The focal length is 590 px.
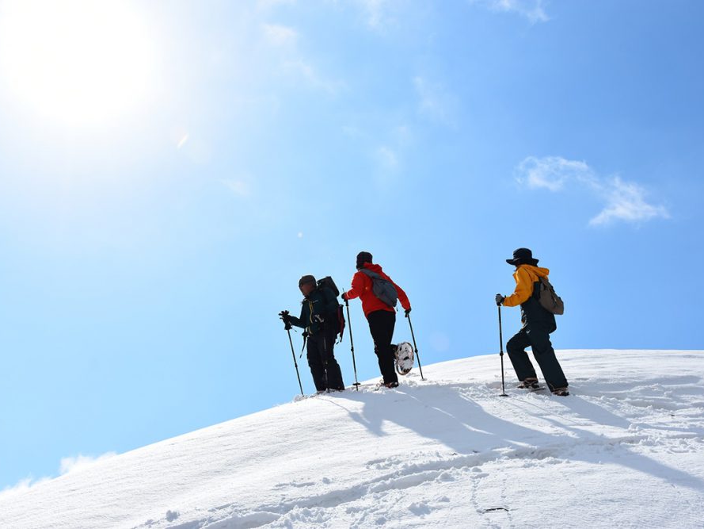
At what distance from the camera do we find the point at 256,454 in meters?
5.74

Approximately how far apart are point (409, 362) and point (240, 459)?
4.95m

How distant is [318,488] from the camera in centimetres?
430

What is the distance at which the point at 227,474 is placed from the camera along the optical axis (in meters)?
5.22

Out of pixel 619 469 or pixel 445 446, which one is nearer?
pixel 619 469

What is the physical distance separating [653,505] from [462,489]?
1151 millimetres

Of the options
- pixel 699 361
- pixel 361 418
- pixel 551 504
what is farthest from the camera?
pixel 699 361

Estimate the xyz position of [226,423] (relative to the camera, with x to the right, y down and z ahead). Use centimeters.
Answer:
(-177, 224, 825)

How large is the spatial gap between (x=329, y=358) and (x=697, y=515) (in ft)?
22.2

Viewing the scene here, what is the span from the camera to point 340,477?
14.7 ft

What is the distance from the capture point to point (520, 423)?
231 inches

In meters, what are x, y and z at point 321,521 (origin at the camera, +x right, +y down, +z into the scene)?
(-0.20, 1.65, 3.76)

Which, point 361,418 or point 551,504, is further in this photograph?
point 361,418

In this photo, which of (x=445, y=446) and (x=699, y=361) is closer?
(x=445, y=446)

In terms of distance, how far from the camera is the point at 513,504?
3632 mm

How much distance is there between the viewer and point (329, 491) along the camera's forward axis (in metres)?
4.19

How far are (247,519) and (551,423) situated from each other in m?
3.26

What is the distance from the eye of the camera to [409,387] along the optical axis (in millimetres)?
8430

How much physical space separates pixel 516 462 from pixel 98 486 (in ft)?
12.8

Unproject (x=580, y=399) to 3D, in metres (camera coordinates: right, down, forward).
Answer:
(2.72, 1.61, 6.99)

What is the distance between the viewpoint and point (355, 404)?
24.7 ft

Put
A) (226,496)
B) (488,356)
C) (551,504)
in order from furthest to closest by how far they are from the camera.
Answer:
(488,356) → (226,496) → (551,504)

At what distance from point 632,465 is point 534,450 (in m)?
0.74
